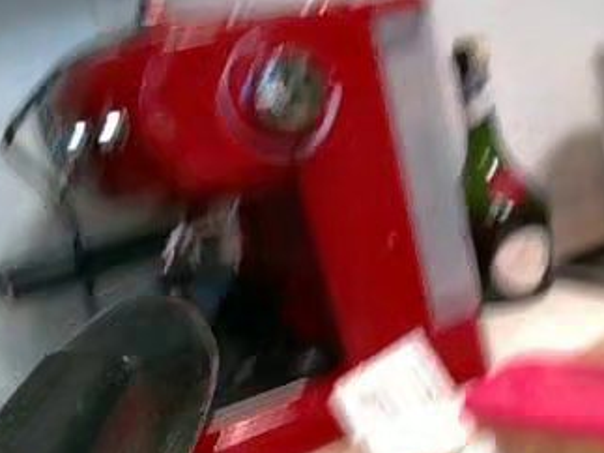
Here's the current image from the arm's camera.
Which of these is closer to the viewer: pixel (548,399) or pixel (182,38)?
Pixel (548,399).
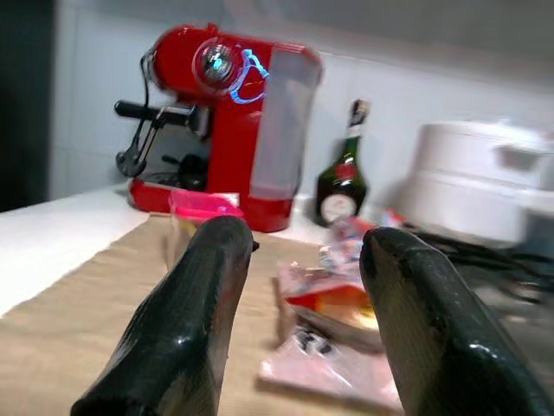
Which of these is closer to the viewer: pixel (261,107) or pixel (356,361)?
Pixel (356,361).
